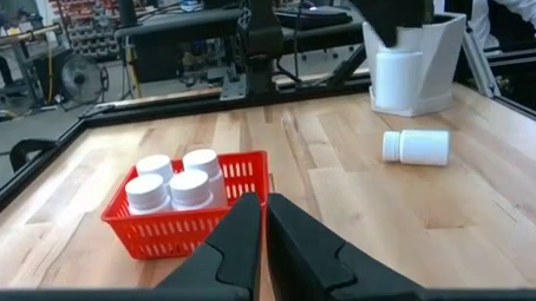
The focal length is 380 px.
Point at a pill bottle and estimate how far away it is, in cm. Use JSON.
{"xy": [189, 184], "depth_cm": 32.7}
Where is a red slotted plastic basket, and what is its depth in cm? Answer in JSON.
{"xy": [159, 235], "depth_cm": 33.6}
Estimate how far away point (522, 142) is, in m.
0.452
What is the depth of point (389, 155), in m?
0.444
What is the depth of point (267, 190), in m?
0.380
